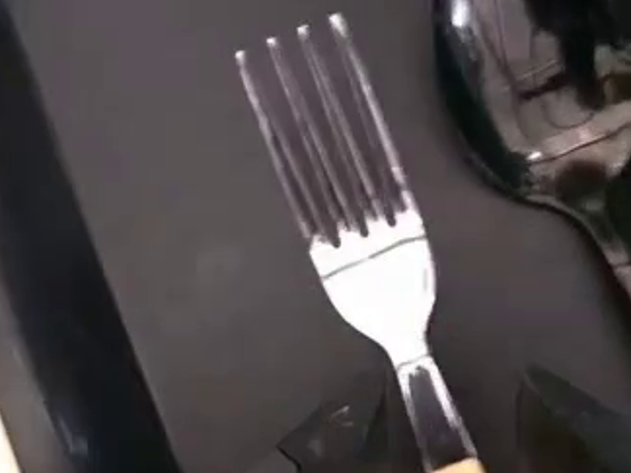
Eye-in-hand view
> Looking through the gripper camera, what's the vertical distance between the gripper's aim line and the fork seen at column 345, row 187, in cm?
3 centimetres up
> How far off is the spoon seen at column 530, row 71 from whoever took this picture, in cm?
About 13 centimetres
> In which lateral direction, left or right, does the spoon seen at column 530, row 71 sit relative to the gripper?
Right
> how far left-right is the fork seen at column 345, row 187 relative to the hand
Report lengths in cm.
2 centimetres left
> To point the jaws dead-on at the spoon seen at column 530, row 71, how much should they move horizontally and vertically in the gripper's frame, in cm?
2 centimetres right, 5 centimetres up
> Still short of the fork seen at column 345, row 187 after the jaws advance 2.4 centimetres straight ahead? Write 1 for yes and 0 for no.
1
